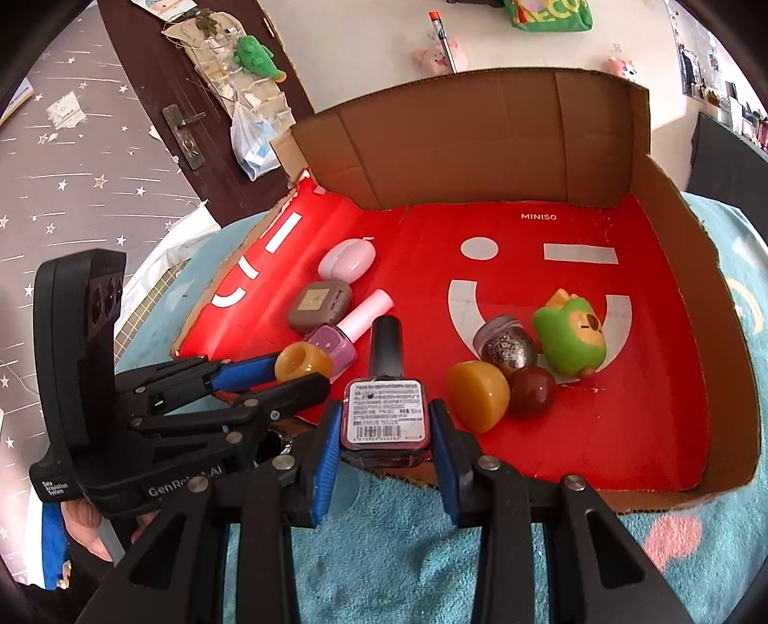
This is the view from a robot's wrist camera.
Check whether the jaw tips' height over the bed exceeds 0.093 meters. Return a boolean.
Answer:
false
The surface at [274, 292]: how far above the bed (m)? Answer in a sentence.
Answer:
The surface at [274, 292] is 0.020 meters above the bed.
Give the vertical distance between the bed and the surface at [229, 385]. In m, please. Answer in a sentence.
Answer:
Measured up from the bed, the surface at [229, 385] is at 0.048 meters.
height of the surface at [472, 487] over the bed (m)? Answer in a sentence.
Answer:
The surface at [472, 487] is 0.073 meters above the bed.
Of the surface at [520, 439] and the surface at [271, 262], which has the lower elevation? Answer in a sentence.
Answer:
The one that's lower is the surface at [520, 439].
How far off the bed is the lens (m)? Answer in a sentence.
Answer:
The lens's height over the bed is 0.158 meters.
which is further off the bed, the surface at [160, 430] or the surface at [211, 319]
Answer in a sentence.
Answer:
The one that's higher is the surface at [160, 430].
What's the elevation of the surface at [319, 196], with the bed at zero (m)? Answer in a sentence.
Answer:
The surface at [319, 196] is 0.040 meters above the bed.
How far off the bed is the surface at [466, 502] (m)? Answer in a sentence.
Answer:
Measured up from the bed, the surface at [466, 502] is at 0.075 meters.
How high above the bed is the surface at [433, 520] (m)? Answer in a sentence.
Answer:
Measured up from the bed, the surface at [433, 520] is at 0.000 meters.
